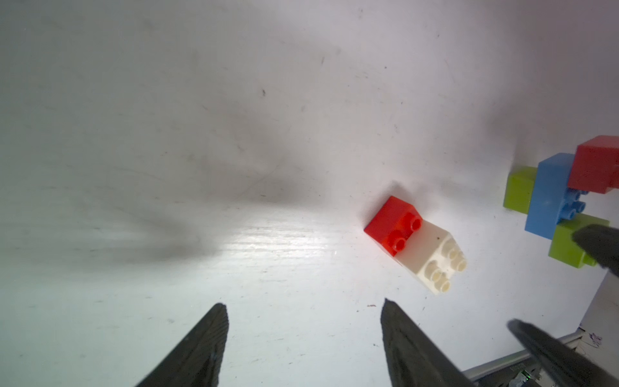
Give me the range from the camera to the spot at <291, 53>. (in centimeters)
Approximately 10.3 centimeters.
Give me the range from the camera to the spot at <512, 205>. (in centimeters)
20.7 centimeters, roughly.
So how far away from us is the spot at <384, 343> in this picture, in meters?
I'd estimate 0.093 meters.
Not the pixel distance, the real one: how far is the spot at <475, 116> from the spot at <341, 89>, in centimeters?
My estimate is 11.4 centimeters.
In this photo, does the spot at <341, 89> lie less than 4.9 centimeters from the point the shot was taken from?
nope
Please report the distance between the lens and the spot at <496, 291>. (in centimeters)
The depth is 25.6 centimeters.
